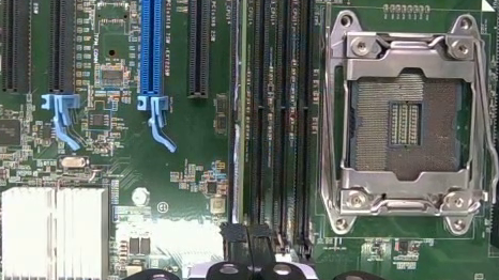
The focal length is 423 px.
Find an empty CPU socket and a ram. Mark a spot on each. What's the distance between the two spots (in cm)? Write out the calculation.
Empty CPU socket: at (409, 126), depth ≈ 19.5 cm
Ram: at (236, 80), depth ≈ 19.2 cm
Offset in the image plane ≈ 8.3 cm
Depth offset = 19.5 - 19.2 = 0.3 cm
Straight-line distance = sqrt(offset in the image plane^2 + depth offset^2) = sqrt(8.3^2 + 0.3^2) = 8.3 cm
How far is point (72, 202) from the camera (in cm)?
18.8
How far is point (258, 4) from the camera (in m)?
0.194
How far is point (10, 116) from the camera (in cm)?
19.4
